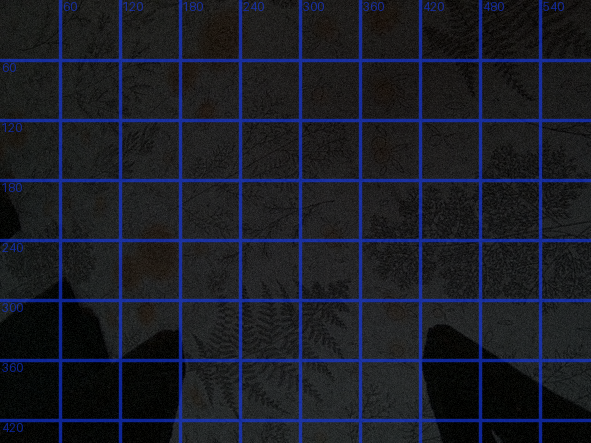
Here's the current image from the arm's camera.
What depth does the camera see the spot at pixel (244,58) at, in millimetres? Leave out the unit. 251
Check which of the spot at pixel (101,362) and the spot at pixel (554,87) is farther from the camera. spot at pixel (101,362)
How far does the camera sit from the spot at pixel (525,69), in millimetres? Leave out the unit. 184
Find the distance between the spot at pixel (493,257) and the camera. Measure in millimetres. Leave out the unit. 197
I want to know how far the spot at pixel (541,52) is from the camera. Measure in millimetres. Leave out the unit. 181
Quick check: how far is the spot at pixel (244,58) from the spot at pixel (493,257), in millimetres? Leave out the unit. 205
